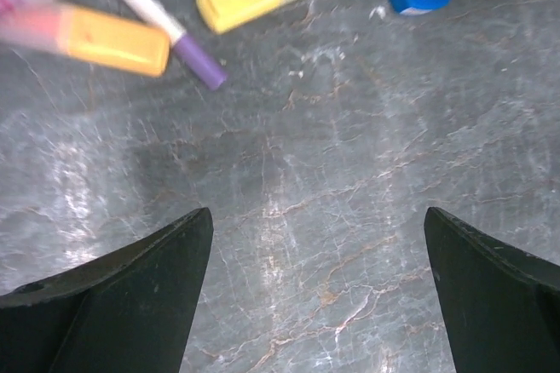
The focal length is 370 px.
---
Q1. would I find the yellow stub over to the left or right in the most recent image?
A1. left

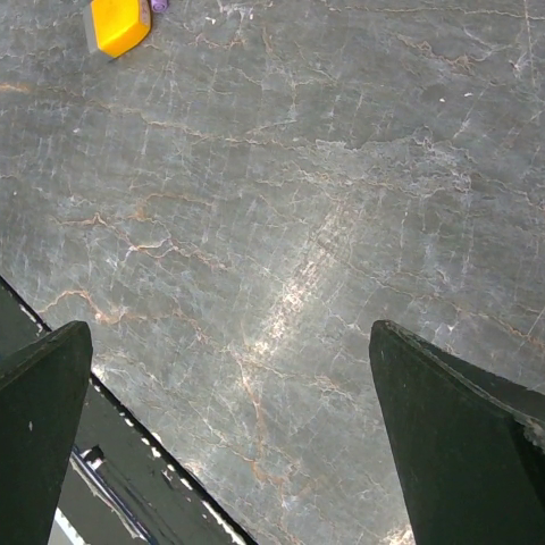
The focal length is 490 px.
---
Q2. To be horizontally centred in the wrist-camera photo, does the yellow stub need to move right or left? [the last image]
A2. right

